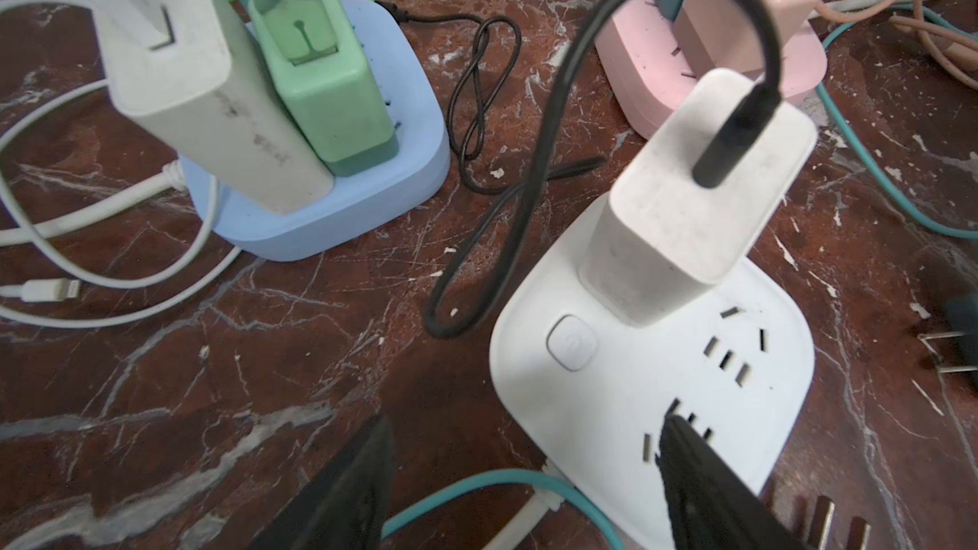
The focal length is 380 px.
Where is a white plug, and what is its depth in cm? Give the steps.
Position in the image: (675, 232)
Opposite edges: (638, 154), (749, 248)
Span in pixels = √((749 - 638)² + (248 - 154)²) = 145 px
Actual span ≈ 3.2 cm
Distance = focal length × actual span / span in pixels = 380 × 3.2 / 145 = 8.4 cm
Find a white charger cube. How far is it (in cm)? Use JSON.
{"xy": [193, 87], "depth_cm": 8.8}
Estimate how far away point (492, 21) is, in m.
0.218
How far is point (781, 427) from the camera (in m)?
0.127
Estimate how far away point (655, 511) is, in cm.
11.7
